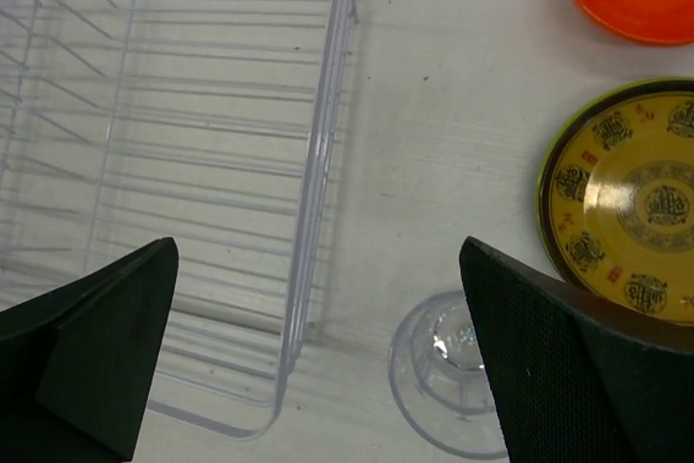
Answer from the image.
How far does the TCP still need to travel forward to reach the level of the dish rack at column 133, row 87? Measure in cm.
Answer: Looks like 24.8 centimetres.
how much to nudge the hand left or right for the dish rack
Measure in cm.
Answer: That's 16.2 centimetres left.
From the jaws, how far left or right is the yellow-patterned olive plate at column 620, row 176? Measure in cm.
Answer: Looks like 18.8 centimetres right.
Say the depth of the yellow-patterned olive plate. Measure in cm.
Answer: It's 29.5 centimetres away.
